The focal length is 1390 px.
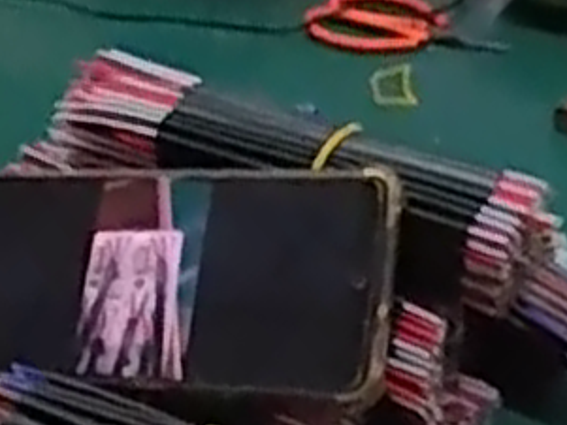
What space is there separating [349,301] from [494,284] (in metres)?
0.047

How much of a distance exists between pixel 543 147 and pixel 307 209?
0.299 meters

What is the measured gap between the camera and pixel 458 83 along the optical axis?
764mm

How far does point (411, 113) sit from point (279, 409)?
0.348 m

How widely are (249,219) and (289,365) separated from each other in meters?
0.052

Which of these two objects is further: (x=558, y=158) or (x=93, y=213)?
(x=558, y=158)

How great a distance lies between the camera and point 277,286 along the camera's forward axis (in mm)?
437

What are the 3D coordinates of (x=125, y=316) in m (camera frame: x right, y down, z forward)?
(-0.051, 0.034, 0.448)

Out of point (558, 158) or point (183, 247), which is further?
point (558, 158)

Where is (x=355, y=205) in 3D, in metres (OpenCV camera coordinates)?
(0.022, -0.002, 0.439)

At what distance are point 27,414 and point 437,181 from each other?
15.0cm

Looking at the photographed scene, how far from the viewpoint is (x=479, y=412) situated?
47.7 centimetres

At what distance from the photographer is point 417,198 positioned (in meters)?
0.445

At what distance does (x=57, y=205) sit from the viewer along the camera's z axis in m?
0.475

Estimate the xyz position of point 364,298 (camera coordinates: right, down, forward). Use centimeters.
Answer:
(2.5, 2.6, 42.7)

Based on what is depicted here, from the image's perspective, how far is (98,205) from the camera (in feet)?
1.553

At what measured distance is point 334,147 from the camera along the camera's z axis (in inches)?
18.29

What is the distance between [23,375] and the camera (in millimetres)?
437

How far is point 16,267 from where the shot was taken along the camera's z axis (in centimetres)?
47.1

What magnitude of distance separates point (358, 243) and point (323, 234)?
12mm
